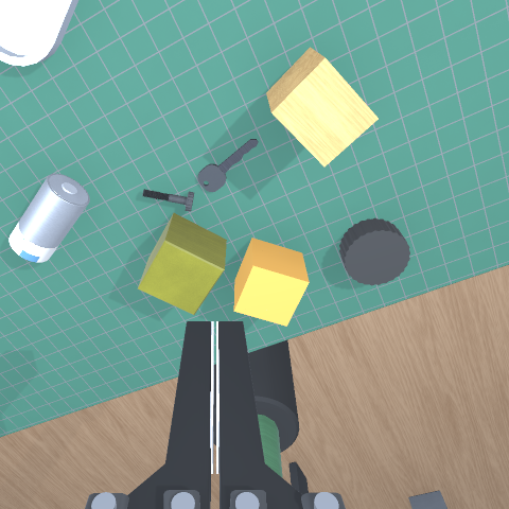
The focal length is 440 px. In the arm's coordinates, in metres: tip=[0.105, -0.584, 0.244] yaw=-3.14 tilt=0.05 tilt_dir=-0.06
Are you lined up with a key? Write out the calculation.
Key: at (220, 171)
Spot straight below the gripper: (229, 155)
Offset right in the picture: about -0.007 m
Offset up in the picture: about -0.010 m
Picture right, in the arm's axes = (cos(yaw), sin(yaw)) = (cos(-3.14), sin(-3.14)) = (-1.000, -0.002)
Picture up, in the arm's axes = (-sin(yaw), cos(yaw)) = (0.002, -1.000)
Move = offset right * picture right + offset up * picture up = -0.007 * (-1.000, -0.002) + (-0.010) * (0.002, -1.000) = (0.007, 0.010) m
New position = tip + move = (0.105, -0.584) + (0.007, 0.010) = (0.112, -0.574) m
Length of the move = sqrt(0.007^2 + 0.010^2) = 0.012 m
Lined up (within 0.02 m)? 0.012 < 0.02, so yes
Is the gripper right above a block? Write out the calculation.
Block: at (319, 107)
Spot straight below the gripper: (229, 155)
Offset right in the picture: about 0.049 m
Offset up in the picture: about 0.046 m
Picture right, in the arm's axes = (cos(yaw), sin(yaw)) = (cos(-3.14), sin(-3.14)) = (-1.000, -0.002)
Picture up, in the arm's axes = (-sin(yaw), cos(yaw)) = (0.002, -1.000)
Move = offset right * picture right + offset up * picture up = 0.049 * (-1.000, -0.002) + 0.046 * (0.002, -1.000) = (-0.049, -0.046) m
New position = tip + move = (0.105, -0.584) + (-0.049, -0.046) = (0.056, -0.630) m
Length of the move = sqrt((-0.049)^2 + (-0.046)^2) = 0.067 m
Lined up (within 0.02 m)? 0.067 >= 0.02, so no
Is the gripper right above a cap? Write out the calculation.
Cap: at (374, 251)
Spot straight below the gripper: (229, 155)
Offset right in the picture: about 0.107 m
Offset up in the picture: about -0.063 m
Picture right, in the arm's axes = (cos(yaw), sin(yaw)) = (cos(-3.14), sin(-3.14)) = (-1.000, -0.002)
Picture up, in the arm's axes = (-sin(yaw), cos(yaw)) = (0.002, -1.000)
Move = offset right * picture right + offset up * picture up = 0.107 * (-1.000, -0.002) + (-0.063) * (0.002, -1.000) = (-0.107, 0.063) m
New position = tip + move = (0.105, -0.584) + (-0.107, 0.063) = (-0.002, -0.521) m
Length of the move = sqrt((-0.107)^2 + 0.063^2) = 0.124 m
Lined up (within 0.02 m)? 0.124 >= 0.02, so no
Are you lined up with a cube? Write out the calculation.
Cube: at (269, 282)
Spot straight below the gripper: (229, 155)
Offset right in the picture: about 0.031 m
Offset up in the picture: about -0.078 m
Picture right, in the arm's axes = (cos(yaw), sin(yaw)) = (cos(-3.14), sin(-3.14)) = (-1.000, -0.002)
Picture up, in the arm's axes = (-sin(yaw), cos(yaw)) = (0.002, -1.000)
Move = offset right * picture right + offset up * picture up = 0.031 * (-1.000, -0.002) + (-0.078) * (0.002, -1.000) = (-0.031, 0.078) m
New position = tip + move = (0.105, -0.584) + (-0.031, 0.078) = (0.074, -0.506) m
Length of the move = sqrt((-0.031)^2 + 0.078^2) = 0.084 m
Lined up (within 0.02 m)? 0.084 >= 0.02, so no
